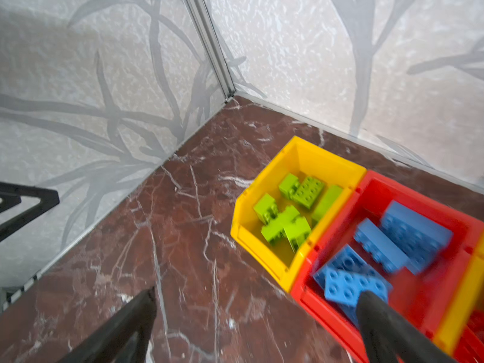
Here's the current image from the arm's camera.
In the camera's frame, what displacement brings the yellow bin near (302,159) to where the lime green lego near (308,192) is? Give left/right, up/down and forward/back. Report lengths in inches. Positive means right and up and forward. Answer: [0.3, -2.1, -0.6]
With the gripper camera view in mind, would the yellow bin near (302,159) be wider than 3 in? Answer: yes
Going from the lime green lego near (308,192) to the long green lego near (271,231), what are the camera-frame left/right, up/down and forward/back distances? Report lengths in inches. Count right and up and forward as positive. Answer: [-2.5, -2.1, -1.2]
